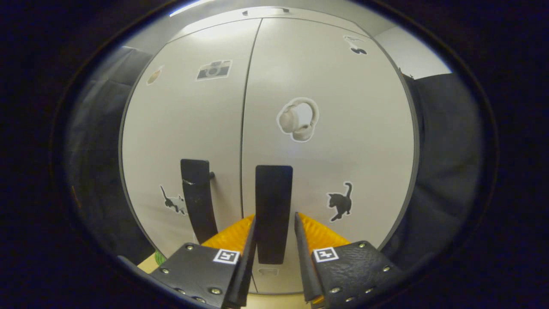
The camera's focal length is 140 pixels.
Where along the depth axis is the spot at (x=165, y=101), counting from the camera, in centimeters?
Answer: 13.1 cm
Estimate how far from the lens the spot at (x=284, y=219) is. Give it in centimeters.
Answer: 11.4 cm
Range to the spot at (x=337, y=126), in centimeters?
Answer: 13.5 cm
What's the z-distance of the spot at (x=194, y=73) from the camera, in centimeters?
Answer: 13.0 cm
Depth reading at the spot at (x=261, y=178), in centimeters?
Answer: 10.8 cm
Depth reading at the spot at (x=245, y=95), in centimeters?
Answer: 13.3 cm
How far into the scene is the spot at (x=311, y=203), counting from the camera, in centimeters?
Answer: 14.0 cm
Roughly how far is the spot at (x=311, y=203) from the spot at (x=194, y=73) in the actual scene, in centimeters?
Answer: 24.0 cm
